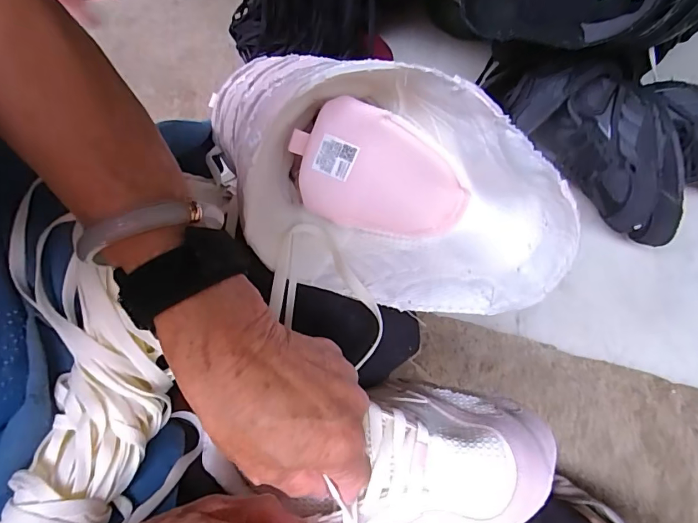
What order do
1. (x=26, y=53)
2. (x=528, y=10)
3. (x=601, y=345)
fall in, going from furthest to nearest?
(x=601, y=345) → (x=528, y=10) → (x=26, y=53)

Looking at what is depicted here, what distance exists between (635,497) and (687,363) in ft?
0.668

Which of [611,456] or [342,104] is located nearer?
[342,104]

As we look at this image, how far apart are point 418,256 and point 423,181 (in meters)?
0.050

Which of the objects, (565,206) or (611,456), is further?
(611,456)

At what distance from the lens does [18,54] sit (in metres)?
0.176

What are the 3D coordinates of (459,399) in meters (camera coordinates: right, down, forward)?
(0.082, 0.103, 0.326)

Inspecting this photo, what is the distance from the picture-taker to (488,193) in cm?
28.1

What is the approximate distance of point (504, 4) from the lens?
0.554 m

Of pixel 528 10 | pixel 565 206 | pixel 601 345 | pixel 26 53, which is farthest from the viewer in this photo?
pixel 601 345

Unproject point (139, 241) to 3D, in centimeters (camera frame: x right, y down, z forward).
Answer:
(-8.9, -0.9, 18.6)

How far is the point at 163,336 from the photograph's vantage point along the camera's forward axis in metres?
0.189

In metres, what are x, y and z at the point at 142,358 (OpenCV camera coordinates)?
(-0.138, 0.065, 0.292)

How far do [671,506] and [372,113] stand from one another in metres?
0.672

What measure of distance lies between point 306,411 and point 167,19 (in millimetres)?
905

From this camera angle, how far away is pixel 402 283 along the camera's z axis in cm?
29.1

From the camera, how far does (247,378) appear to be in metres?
0.197

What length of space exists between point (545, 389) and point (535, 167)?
48.3 cm

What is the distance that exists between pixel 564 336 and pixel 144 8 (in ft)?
3.101

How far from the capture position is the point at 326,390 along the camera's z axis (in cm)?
21.3

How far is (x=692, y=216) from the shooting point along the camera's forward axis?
0.674 metres

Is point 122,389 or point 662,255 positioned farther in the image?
point 662,255

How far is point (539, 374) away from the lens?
63.2cm
